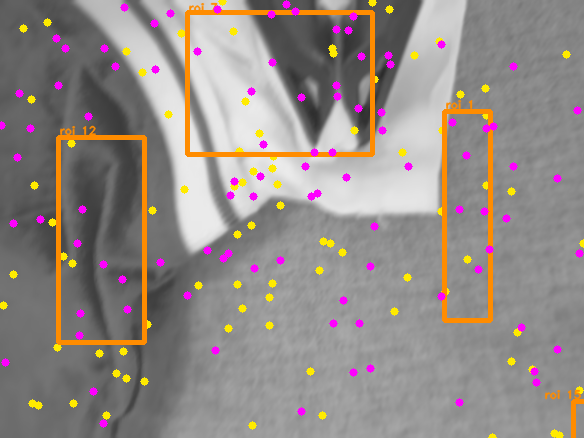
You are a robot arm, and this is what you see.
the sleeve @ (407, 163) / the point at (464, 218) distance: 1.7 centimeters
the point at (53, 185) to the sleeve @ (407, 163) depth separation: 2.4 centimeters
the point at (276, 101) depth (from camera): 9.9 centimeters
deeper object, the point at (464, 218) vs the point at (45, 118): the point at (45, 118)
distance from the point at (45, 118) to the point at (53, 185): 1.8 centimeters
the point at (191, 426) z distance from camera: 10.4 centimeters
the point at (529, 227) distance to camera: 8.9 centimeters
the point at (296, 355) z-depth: 10.0 centimeters
